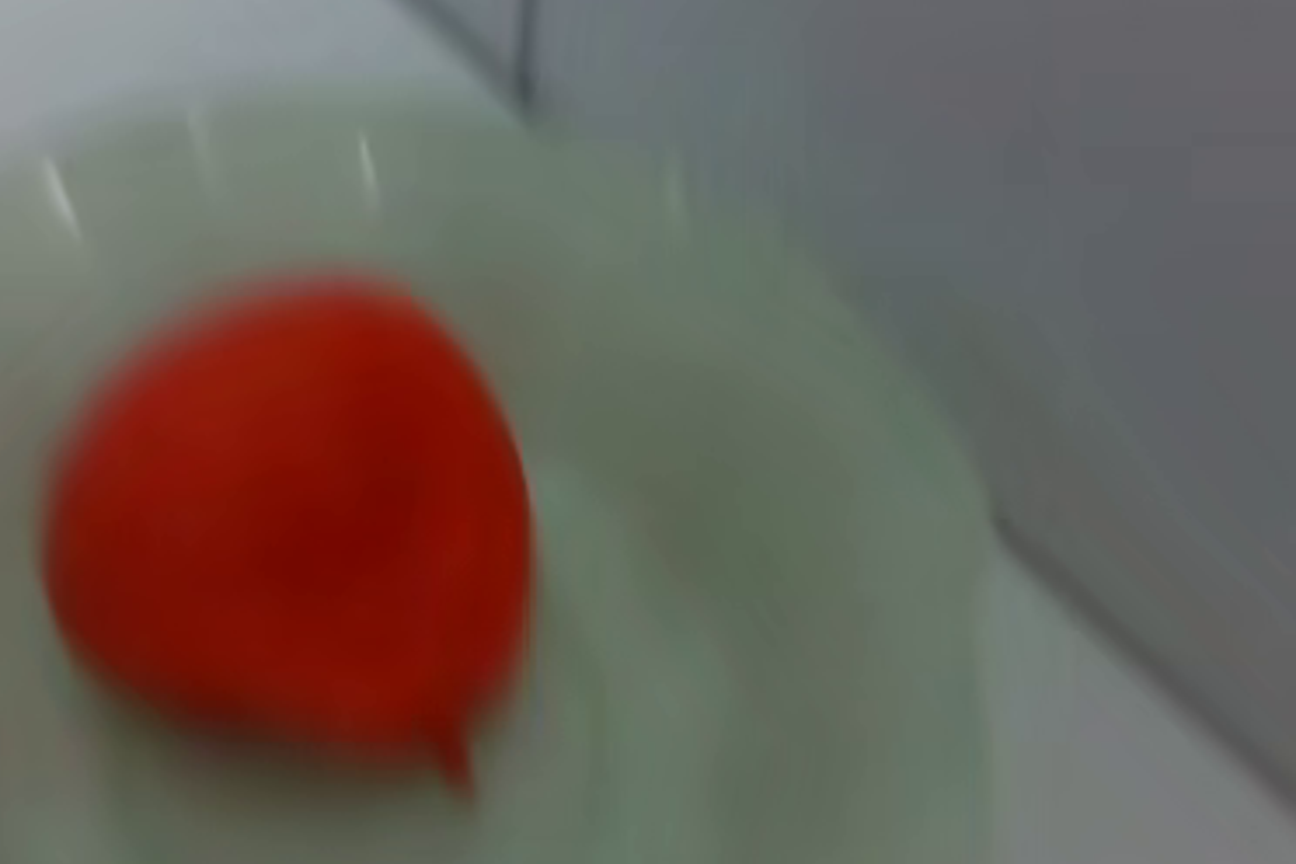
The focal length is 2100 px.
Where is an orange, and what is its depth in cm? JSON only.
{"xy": [294, 517], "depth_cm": 35.2}
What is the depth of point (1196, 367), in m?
0.378
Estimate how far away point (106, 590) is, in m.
0.352
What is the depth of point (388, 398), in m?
0.360
